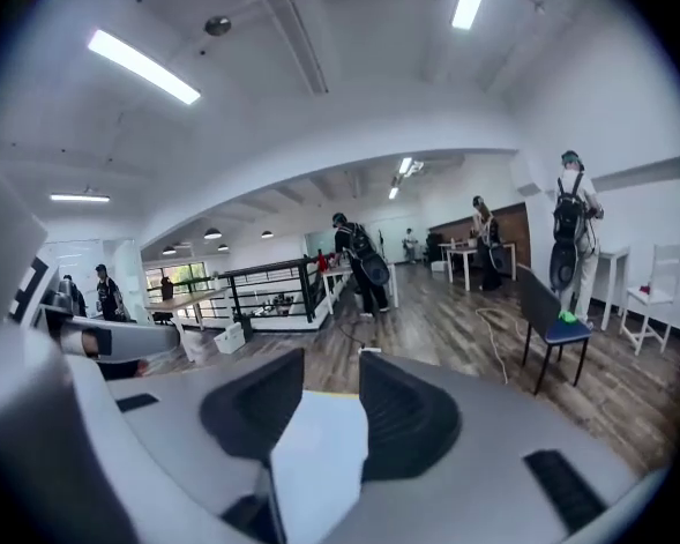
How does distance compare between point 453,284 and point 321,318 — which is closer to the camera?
point 321,318

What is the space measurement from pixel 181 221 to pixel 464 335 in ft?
16.11

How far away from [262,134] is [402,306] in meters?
3.63

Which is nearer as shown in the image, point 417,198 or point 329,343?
point 329,343

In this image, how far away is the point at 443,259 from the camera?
552.6cm

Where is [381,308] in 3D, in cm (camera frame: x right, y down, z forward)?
(66.6, 59.4, 272.7)

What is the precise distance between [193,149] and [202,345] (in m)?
3.70

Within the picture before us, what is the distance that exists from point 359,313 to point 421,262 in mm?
4369

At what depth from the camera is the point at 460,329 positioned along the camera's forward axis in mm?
1769

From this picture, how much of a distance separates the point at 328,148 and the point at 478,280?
157.52 inches

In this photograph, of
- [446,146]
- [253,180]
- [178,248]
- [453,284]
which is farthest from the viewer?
[178,248]

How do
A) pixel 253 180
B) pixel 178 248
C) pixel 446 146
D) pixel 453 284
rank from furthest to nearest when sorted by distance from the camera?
1. pixel 178 248
2. pixel 453 284
3. pixel 253 180
4. pixel 446 146

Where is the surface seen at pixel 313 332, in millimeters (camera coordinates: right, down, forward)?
(-378, 869, 2423)

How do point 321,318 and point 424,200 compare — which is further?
point 424,200

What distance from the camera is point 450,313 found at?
7.276 ft

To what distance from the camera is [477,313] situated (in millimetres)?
2015

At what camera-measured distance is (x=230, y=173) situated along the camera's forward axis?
2.32m

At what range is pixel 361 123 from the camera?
6.342 feet

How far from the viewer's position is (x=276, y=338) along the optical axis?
7.694 feet

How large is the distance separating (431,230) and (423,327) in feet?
16.47

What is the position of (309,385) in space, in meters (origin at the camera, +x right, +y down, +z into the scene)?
(-0.253, 0.983, 1.352)

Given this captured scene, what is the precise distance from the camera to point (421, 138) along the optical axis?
1.85 meters

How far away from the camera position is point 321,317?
270.3 cm
